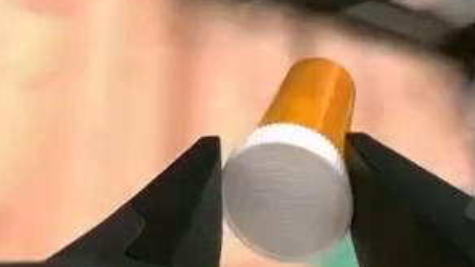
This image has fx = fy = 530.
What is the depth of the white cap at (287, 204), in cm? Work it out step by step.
Physical size ~ 2.6 cm
Endpoints: (287, 124), (287, 261)
Size in pixels = 261 - 124 = 137 px
Depth = focal length * physical size / size in pixels = 530 * 2.6 / 137 = 10.1 cm
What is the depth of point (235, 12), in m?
0.575
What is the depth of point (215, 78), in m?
0.508
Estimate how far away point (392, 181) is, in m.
0.081
